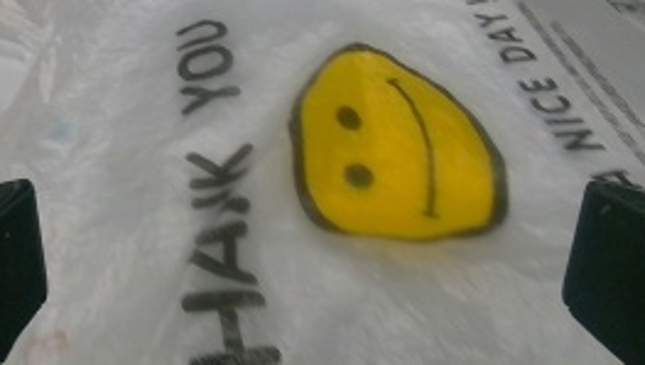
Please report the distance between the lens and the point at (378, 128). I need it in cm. 22.7 cm
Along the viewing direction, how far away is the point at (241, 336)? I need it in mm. 164 mm
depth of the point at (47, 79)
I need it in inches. 9.8 in
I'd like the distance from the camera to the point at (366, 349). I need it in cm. 16.5 cm
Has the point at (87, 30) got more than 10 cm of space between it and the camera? Yep
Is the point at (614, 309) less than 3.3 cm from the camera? Nope
